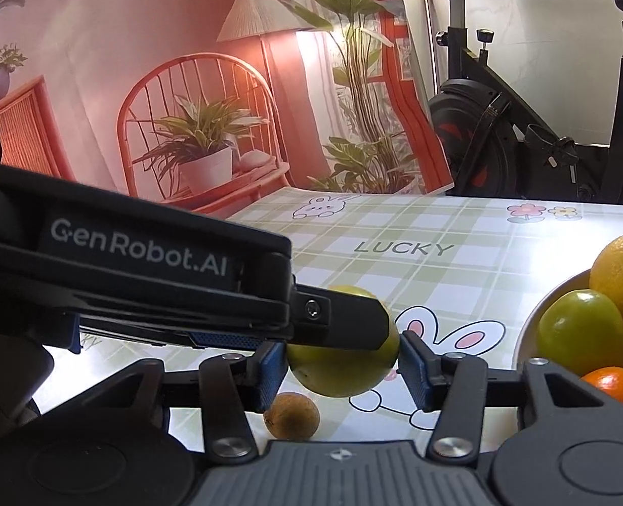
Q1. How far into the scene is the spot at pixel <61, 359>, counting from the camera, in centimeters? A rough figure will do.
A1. 30 centimeters

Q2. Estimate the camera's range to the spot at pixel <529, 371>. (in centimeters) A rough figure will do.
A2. 8 centimeters

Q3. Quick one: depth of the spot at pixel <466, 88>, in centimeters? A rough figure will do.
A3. 100 centimeters

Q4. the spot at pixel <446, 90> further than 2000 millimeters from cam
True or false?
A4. false

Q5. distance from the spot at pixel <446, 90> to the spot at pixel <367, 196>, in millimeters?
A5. 813 millimeters

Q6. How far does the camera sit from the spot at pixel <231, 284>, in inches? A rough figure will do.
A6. 3 inches

